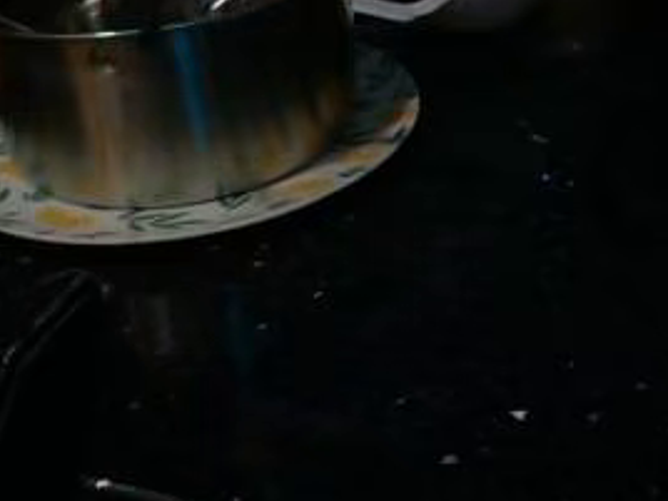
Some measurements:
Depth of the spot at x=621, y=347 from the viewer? Close to 27.4 centimetres.
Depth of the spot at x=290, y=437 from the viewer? Close to 25.8 centimetres.
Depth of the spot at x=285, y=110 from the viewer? Close to 35.0 centimetres.
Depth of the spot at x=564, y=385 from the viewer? Close to 26.4 centimetres.
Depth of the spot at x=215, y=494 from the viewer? Close to 24.4 centimetres.
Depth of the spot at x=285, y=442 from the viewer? Close to 25.6 centimetres.
